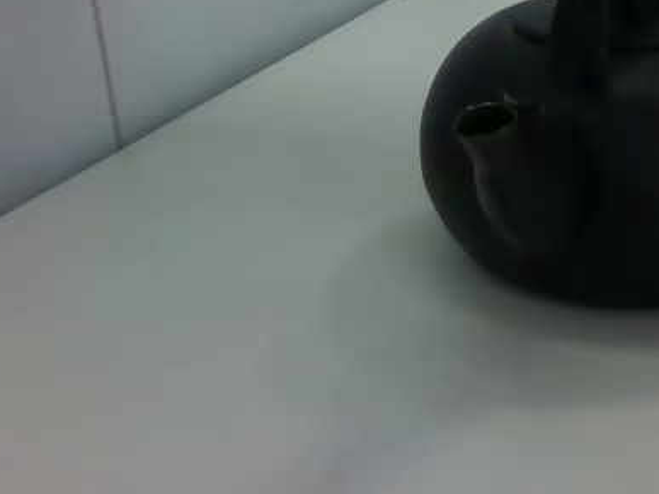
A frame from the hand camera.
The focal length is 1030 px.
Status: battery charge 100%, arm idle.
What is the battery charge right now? The battery charge is 100%.
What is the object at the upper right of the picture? A dark teapot or kettle
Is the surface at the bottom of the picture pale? Yes, it is pale.
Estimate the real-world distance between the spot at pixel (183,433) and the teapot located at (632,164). Approx. 15.0 cm.
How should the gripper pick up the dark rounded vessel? Grip it firmly and keep it upright so that nothing spills from the spout.
